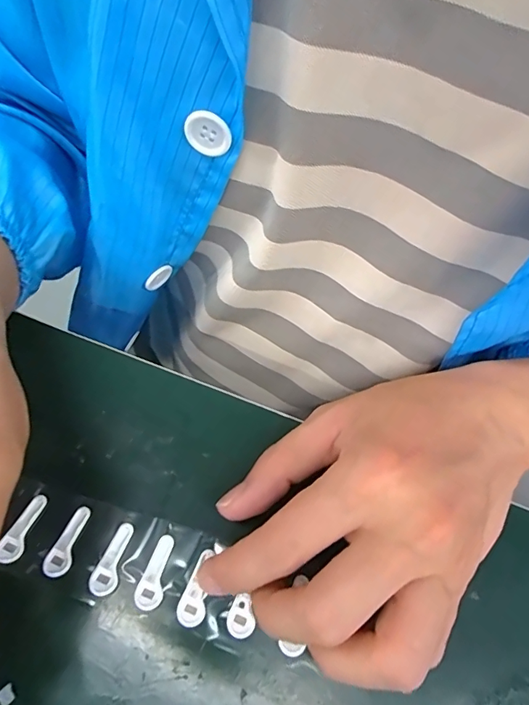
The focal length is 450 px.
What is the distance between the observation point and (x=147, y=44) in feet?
0.557

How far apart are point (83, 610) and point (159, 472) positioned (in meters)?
0.060

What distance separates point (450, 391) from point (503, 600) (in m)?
0.093

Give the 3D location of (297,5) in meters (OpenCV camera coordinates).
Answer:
(0.011, -0.115, 0.149)

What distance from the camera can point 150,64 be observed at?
0.575 feet

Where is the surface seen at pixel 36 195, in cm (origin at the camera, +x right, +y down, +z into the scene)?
(-12.1, -8.4, 24.2)

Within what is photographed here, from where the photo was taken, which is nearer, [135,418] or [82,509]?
[82,509]

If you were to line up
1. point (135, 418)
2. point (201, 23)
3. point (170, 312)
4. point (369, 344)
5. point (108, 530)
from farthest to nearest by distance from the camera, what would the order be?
1. point (170, 312)
2. point (369, 344)
3. point (135, 418)
4. point (108, 530)
5. point (201, 23)

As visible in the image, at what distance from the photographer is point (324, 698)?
17.0 centimetres

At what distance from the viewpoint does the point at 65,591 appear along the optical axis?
18.3 centimetres

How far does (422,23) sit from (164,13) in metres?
0.089

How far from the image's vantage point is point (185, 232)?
0.251m

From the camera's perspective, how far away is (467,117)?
156 mm

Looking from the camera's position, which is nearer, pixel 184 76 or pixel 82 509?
pixel 184 76

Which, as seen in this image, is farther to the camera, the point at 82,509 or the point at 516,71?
the point at 82,509

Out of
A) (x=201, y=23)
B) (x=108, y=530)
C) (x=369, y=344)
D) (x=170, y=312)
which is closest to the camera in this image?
(x=201, y=23)

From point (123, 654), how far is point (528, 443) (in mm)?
190

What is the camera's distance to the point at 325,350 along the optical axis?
269 mm

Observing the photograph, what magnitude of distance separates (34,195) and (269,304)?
0.453ft

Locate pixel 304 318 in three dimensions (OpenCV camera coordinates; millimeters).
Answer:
(23, -20, 259)

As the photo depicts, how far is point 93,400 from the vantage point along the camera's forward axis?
0.739 feet

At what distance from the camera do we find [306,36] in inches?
6.00
